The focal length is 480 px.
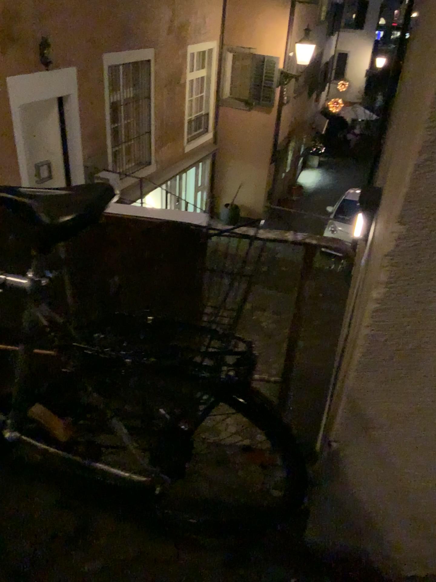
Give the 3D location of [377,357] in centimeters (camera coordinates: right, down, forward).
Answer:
(33, 15, 100)

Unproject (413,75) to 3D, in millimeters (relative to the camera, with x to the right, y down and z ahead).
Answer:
(398, -424, 978)

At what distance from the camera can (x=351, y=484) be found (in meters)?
1.21

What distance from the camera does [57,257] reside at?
4.09 feet

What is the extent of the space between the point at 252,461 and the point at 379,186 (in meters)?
1.10

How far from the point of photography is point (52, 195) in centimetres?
83

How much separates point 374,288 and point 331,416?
35cm

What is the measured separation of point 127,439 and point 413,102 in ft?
3.16

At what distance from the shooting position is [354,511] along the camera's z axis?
1.25 meters

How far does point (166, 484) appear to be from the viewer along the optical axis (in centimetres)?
152

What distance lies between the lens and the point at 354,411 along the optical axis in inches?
43.1

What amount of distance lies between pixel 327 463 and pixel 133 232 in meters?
0.75

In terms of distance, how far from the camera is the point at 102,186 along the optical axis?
823 millimetres

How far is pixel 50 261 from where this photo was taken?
49.0 inches

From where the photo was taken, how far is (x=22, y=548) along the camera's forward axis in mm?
1351

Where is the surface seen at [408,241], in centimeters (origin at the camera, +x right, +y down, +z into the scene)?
(34, -8, 86)
